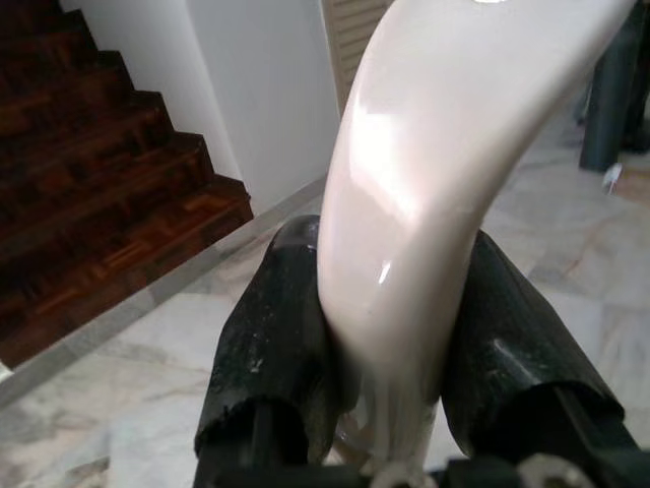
Q1. Which is more close to camera, pixel <70, 458> or pixel <358, 436>?
A1. Pixel <358, 436> is closer.

Q2. In terms of distance to the camera, which is greater: pixel <351, 324> or pixel <25, 471>?
A2. Pixel <25, 471> is further away.

Q3. Depth to pixel <371, 397>, please.
A3. 67 mm.

Q4. what depth is pixel <454, 336> at
A4. I'd estimate 64 mm.

Q5. What is the true 3D distance from pixel <351, 324> to pixel <70, 458>?
A5. Estimated: 1160 mm.

Q6. Estimate depth: pixel <386, 388>.
A6. Its depth is about 65 mm.

